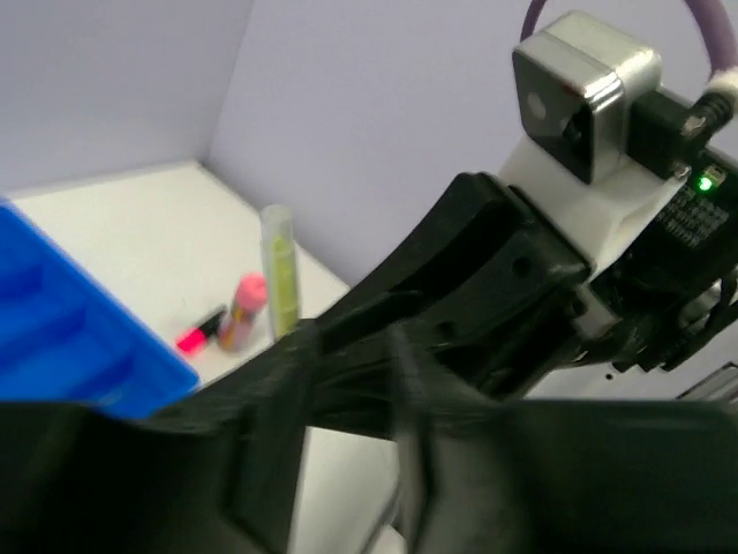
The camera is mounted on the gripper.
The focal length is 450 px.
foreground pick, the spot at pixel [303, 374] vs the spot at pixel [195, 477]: spot at pixel [195, 477]
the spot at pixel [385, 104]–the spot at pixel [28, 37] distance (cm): 49
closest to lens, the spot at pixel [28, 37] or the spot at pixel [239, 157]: spot at pixel [28, 37]
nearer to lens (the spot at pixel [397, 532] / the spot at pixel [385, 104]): spot at pixel [397, 532]
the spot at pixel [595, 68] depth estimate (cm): 13
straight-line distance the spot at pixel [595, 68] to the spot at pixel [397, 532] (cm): 57
